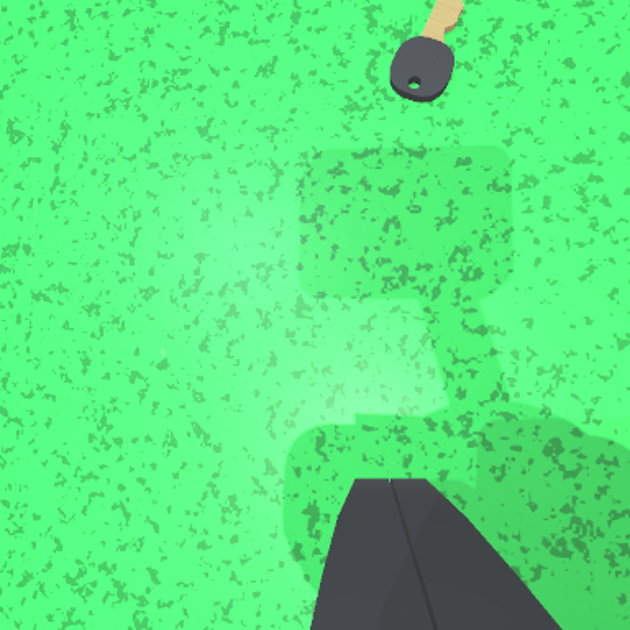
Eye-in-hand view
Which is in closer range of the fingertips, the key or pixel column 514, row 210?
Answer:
pixel column 514, row 210
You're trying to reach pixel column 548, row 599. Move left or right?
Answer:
right
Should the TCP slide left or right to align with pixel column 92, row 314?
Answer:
left
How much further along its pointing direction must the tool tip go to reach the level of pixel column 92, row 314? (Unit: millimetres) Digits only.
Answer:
59
